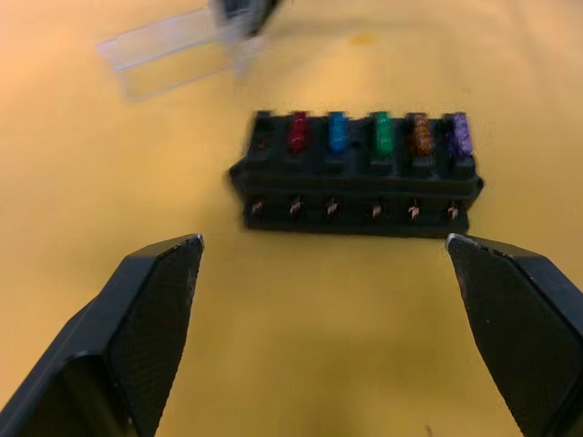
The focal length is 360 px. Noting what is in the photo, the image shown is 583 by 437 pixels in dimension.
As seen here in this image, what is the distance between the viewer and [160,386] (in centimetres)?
7.2

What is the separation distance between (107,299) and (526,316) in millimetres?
79

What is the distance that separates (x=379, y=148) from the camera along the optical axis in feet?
0.468

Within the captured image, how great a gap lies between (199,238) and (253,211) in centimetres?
5.8

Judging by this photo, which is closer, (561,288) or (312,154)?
(561,288)

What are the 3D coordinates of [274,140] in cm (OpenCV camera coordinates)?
(-0.8, -3.3, 15.3)

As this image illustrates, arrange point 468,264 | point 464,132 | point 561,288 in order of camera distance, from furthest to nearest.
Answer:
point 464,132 > point 468,264 > point 561,288

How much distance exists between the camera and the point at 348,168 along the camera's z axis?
14.6cm

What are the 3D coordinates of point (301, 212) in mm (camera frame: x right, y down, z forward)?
(3, -2, 159)

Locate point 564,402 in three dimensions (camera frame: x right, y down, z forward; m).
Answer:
(0.047, 0.032, 0.061)

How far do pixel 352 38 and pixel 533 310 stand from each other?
222 millimetres

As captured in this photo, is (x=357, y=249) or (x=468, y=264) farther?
(x=357, y=249)

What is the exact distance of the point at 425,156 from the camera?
141 millimetres

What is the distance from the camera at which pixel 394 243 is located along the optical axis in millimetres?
159

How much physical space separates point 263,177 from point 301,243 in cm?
3.5

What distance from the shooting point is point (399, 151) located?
149 mm

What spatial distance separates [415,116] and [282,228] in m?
0.075

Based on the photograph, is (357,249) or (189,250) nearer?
(189,250)

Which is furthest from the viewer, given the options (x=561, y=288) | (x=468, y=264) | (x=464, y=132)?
(x=464, y=132)

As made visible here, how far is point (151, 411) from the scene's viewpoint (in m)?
0.068

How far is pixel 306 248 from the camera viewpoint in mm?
160

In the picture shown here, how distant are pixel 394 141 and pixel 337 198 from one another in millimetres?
34

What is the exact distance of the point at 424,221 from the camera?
153 mm
